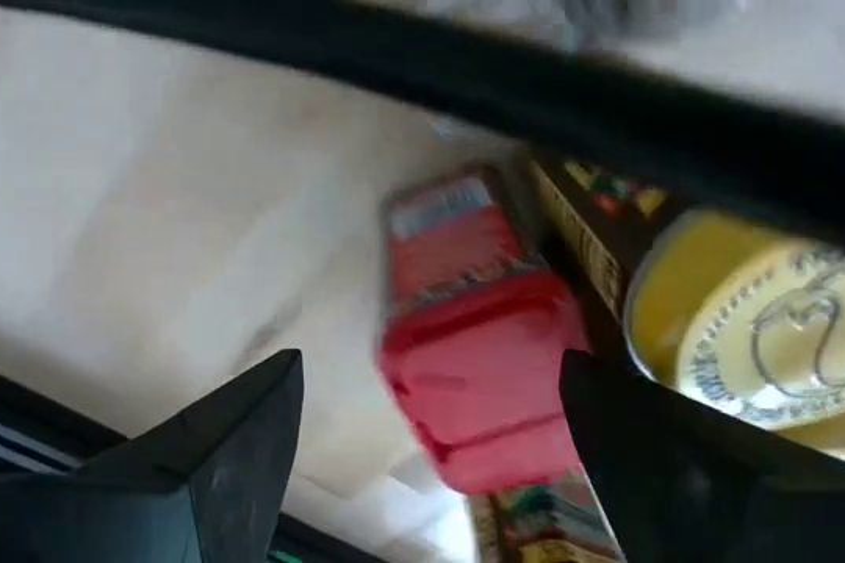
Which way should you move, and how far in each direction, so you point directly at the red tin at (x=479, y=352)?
Adjust 1.1 cm right and 0.1 cm up.
